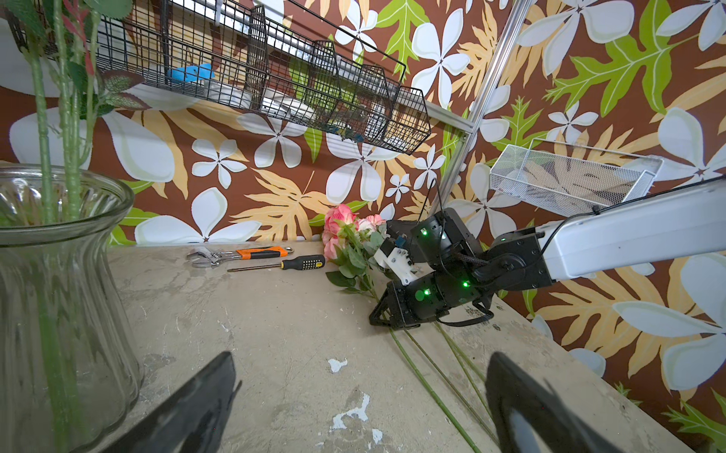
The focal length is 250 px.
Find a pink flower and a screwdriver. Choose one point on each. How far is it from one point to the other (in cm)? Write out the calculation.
Pink flower: at (338, 213), depth ~ 58.2 cm
Screwdriver: at (311, 261), depth ~ 54.1 cm
Offset across the image ~ 11.3 cm
Depth offset = 58.2 - 54.1 = 4.1 cm
Straight-line distance = sqrt(offset across the image**2 + depth offset**2) = sqrt(11.3**2 + 4.1**2) = 12.0 cm
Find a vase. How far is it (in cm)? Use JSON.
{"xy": [72, 372], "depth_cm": 20.0}
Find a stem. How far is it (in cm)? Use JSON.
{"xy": [459, 428], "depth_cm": 34.7}
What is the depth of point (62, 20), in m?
0.173
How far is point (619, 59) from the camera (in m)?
0.566
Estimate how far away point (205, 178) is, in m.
0.504
